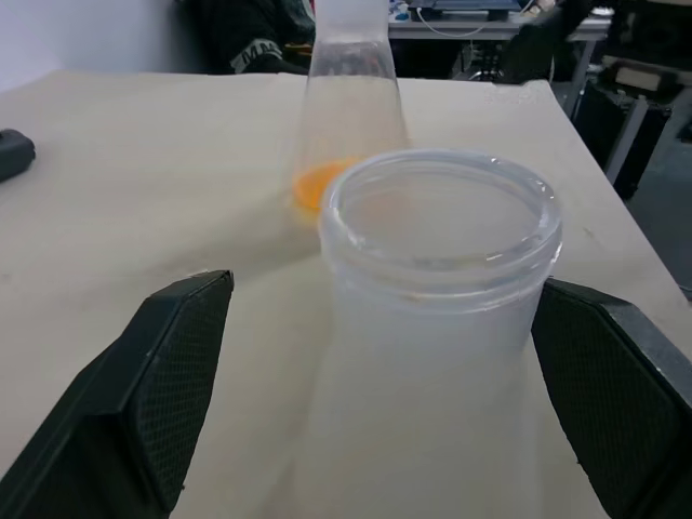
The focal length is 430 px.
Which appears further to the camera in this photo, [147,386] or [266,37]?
[266,37]

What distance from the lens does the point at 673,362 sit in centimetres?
6.2

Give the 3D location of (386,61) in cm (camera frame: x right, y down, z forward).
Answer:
(2.8, -13.2, 28.2)

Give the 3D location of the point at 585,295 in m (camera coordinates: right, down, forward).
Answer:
(0.045, 0.007, 0.079)

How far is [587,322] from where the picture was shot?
0.075 m

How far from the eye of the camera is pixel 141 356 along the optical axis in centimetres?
6.2

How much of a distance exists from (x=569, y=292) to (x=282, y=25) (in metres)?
1.127

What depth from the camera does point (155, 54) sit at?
89.4 cm

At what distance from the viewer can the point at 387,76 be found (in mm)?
288

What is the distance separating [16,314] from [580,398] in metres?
0.284

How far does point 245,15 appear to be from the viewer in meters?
0.938

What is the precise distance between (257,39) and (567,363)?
101.2 cm

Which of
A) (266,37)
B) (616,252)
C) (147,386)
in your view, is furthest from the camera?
(266,37)

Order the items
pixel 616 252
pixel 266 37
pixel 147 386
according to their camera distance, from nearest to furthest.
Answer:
pixel 147 386
pixel 616 252
pixel 266 37

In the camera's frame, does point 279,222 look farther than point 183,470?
Yes

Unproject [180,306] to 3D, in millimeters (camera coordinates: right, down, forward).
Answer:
(-28, 8, 72)

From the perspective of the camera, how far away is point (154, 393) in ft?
0.201

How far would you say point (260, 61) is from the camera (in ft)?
2.965

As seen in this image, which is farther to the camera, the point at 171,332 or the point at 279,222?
the point at 279,222

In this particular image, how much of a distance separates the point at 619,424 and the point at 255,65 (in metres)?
0.982

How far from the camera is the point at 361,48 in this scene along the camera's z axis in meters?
0.273
